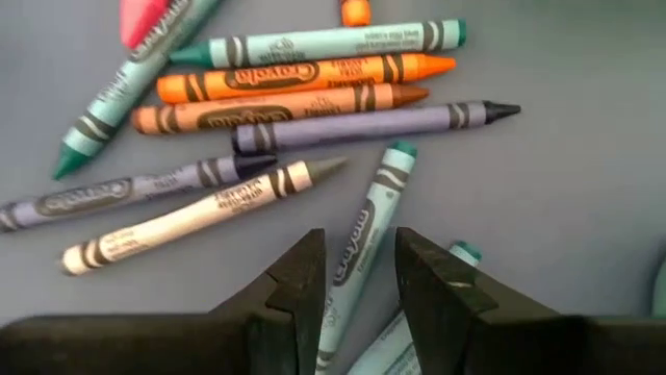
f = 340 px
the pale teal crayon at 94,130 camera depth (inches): 3.9
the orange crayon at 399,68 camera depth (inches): 4.1
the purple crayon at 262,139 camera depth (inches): 4.0
